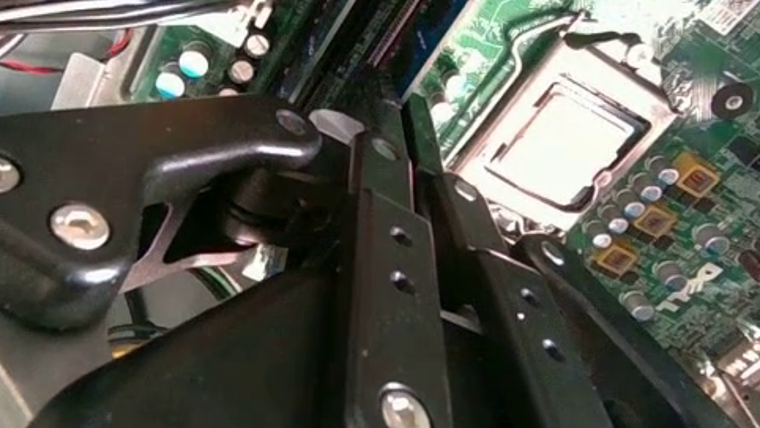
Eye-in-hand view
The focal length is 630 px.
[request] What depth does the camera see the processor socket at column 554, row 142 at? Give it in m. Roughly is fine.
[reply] It's roughly 0.19 meters from the lens.
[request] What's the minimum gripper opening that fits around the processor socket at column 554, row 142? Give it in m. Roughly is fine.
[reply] Somewhere near 0.05 meters.
